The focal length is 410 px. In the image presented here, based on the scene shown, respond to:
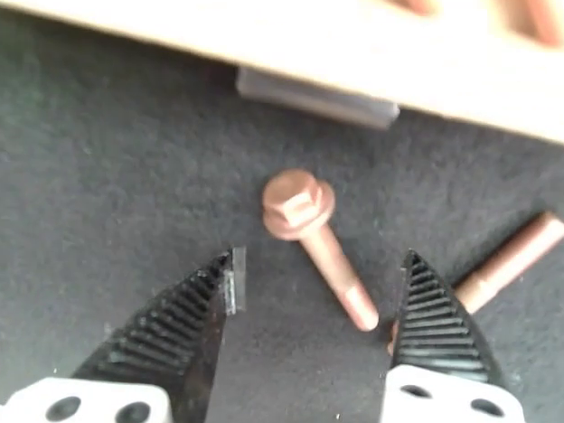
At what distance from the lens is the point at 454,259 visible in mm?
129

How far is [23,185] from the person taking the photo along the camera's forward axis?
13.1 cm

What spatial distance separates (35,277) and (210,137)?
3.82 inches

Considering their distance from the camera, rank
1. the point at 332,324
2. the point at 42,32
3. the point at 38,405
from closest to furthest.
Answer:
1. the point at 38,405
2. the point at 42,32
3. the point at 332,324

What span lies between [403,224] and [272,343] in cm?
7.4

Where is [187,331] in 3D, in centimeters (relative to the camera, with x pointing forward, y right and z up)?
(9.6, -2.2, -2.8)

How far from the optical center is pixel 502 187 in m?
0.113

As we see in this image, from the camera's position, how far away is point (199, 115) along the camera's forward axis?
11.1 cm

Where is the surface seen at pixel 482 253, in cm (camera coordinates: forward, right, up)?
(12.6, 6.1, -1.3)

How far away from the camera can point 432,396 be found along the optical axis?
0.074 meters

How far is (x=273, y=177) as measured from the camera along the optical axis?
12.0 cm

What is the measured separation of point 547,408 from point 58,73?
8.21 inches

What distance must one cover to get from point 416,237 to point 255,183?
51 millimetres

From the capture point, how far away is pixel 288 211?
4.56 inches

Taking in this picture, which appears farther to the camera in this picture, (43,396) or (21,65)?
(21,65)

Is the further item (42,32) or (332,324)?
(332,324)

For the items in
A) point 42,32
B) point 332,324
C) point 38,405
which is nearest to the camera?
point 38,405

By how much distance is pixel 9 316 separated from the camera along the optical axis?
173 millimetres

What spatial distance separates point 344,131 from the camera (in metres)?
0.110

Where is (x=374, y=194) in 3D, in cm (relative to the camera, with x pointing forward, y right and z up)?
(12.0, 2.7, 0.5)

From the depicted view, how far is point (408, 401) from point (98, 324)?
135 mm

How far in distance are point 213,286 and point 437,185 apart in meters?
0.068

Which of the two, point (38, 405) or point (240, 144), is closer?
point (38, 405)
